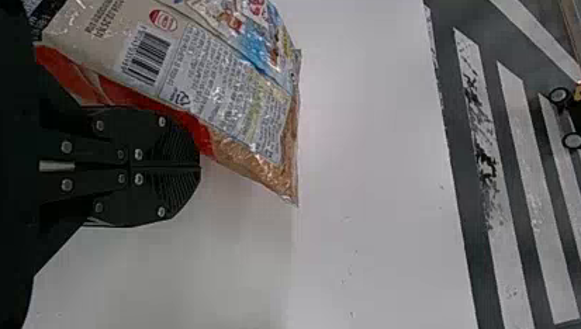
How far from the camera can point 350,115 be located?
1.144ft

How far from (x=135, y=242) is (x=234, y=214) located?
0.072 metres

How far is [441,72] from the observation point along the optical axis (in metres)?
2.159

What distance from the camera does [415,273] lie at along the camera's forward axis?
34.3 cm

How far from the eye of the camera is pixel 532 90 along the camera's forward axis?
325.6cm

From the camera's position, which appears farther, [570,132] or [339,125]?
[570,132]

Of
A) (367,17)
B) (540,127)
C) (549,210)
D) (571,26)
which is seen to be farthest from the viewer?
(571,26)

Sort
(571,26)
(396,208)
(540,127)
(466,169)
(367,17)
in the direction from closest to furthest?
(396,208) → (367,17) → (466,169) → (540,127) → (571,26)

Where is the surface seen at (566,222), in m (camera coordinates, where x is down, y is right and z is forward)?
(0.550, 2.596, 2.816)

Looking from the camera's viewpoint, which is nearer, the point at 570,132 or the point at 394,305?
the point at 394,305

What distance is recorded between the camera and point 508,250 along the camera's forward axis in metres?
2.060

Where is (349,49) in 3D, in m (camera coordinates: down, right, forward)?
(-0.143, 0.074, 0.379)

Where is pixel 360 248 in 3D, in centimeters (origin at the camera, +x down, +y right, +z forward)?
(8.5, 7.1, 30.8)

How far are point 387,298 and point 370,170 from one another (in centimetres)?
13.5

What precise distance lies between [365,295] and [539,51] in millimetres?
4957

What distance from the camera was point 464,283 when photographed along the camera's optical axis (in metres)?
0.388

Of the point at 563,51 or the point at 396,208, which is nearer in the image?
the point at 396,208

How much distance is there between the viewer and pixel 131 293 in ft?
0.632

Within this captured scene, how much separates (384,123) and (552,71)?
501.3 cm

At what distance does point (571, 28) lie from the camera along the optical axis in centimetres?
507.4

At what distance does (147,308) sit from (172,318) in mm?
18

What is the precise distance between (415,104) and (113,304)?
0.413 m

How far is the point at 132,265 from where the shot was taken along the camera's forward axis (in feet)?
0.647
